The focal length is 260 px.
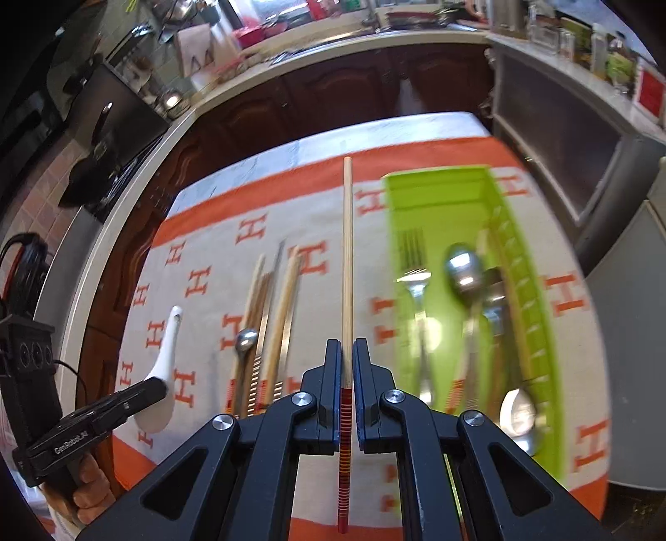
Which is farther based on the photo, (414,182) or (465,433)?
(414,182)

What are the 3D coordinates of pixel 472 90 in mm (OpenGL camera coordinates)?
(465, 717, -639)

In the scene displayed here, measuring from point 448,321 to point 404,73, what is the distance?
0.861 metres

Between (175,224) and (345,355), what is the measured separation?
0.486 m

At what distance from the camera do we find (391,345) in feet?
0.698

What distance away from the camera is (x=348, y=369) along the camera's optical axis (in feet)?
0.357

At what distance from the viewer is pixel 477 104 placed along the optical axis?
0.689 meters

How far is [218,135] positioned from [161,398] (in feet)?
3.296

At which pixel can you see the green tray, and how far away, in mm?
(441, 199), 255 mm

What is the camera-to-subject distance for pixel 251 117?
74.9cm

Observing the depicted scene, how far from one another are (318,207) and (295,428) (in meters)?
0.287

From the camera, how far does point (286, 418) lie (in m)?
0.068

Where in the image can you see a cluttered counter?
[333,45]

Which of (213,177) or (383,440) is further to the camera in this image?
(213,177)

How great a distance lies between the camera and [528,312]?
0.564 ft

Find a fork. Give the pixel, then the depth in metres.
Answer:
(413, 282), 0.225 metres

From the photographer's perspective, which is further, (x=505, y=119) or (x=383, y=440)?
(x=505, y=119)

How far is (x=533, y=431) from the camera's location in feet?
0.434

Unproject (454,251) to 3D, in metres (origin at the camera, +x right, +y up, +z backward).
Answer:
(0.103, 0.033, -0.223)

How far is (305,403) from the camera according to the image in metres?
0.075
